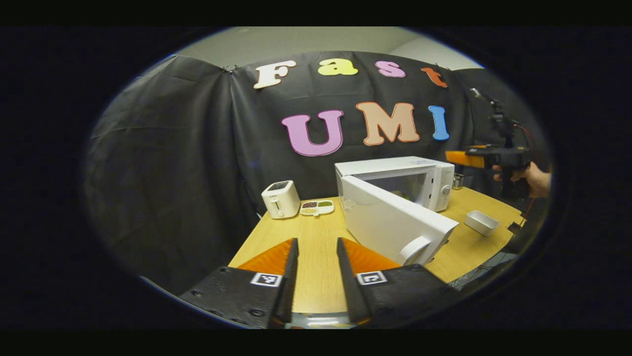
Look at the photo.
### The small divided dish at (316,207) is how far from the camera?
1. 75.8 cm 2. 39.1 cm 3. 10.4 cm 4. 20.2 cm
1

### Depth-wise, how much farther is the white toaster at (280,199) than the wooden table at (316,247)?
1. 10.1 cm 2. 17.9 cm
2

### Now find how far the wooden table at (316,247) is from the white microwave oven at (424,180).
1. 22.2 cm 2. 45.8 cm
2

### Less than 86 cm from the camera: is that where the white microwave oven at (424,180) is?
1. No 2. Yes
2

